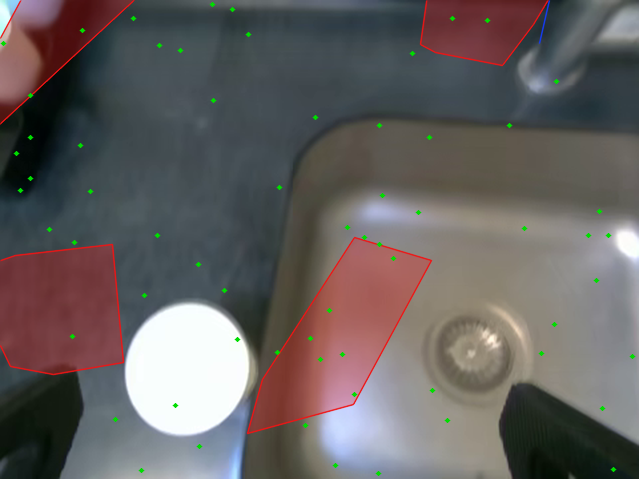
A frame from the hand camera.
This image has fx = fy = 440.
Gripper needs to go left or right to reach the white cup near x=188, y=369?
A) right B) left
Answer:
B
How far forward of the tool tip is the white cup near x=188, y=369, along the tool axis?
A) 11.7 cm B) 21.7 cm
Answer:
A
